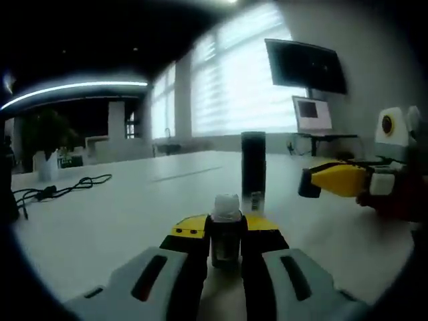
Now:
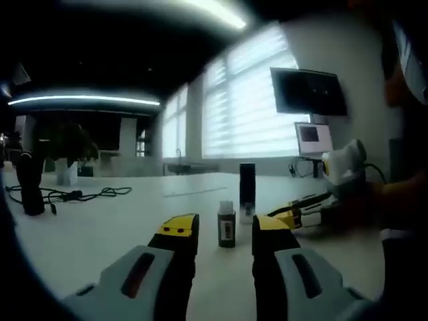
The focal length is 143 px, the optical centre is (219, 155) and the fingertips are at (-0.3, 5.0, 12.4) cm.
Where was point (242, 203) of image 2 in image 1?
[246, 192]
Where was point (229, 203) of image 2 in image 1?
[231, 202]
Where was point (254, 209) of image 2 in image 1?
[263, 198]
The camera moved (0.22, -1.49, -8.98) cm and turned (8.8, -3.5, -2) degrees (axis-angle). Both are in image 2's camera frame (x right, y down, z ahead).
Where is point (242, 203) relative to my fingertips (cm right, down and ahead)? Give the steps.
Match in image 1: (246, 192)
Lens distortion: too large to triangulate
Depth ≈ 26.0 cm
Right of the camera ≈ 4.5 cm
Down from the camera ≈ 9.2 cm
Offset = (right, down, depth) − fingertips = (4.5, 9.2, 26.0) − (-0.3, 5.0, 12.4) = (4.8, 4.2, 13.6) cm
Between the fingers? no
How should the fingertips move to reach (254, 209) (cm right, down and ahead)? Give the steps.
Match in image 1: (263, 198)
Lens distortion: small
Without the rotation = (263, 198) rotated by (-8.8, 3.5, 2) degrees = (274, 226)
Disparity in x = 274 − 254 = 20 px
Pixels from centre = 274 − 219 = 55 px
Depth = (focal length × move right − pixels from centre × move ahead) ÷ disparity = (143 × 0.22 − 55 × (-8.98)) ÷ 20 = (31.46 − (-493.9)) ÷ 20 = 525.36 ÷ 20 = 26.3 cm
Right of the camera ≈ 7.0 cm
Down from the camera ≈ 10.7 cm
Offset = (right, down, depth) − fingertips = (7.0, 10.7, 26.3) − (-0.3, 5.0, 12.4) = (7.3, 5.7, 13.9) cm
Between the fingers? no
